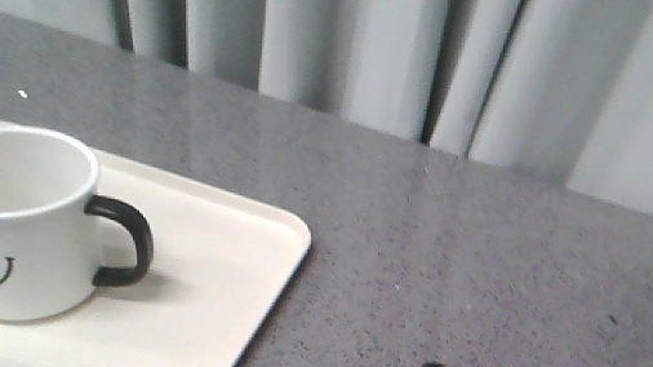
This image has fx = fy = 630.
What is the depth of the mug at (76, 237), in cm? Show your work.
Physical size ≈ 10.4 cm
Opposite edges: (76, 140), (76, 304)
Size in pixels = 304 - 140 = 164 px
Depth = focal length * physical size / size in pixels = 630 * 10.4 / 164 = 40.0 cm
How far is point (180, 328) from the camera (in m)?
0.417
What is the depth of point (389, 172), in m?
0.629
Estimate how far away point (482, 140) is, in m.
0.676
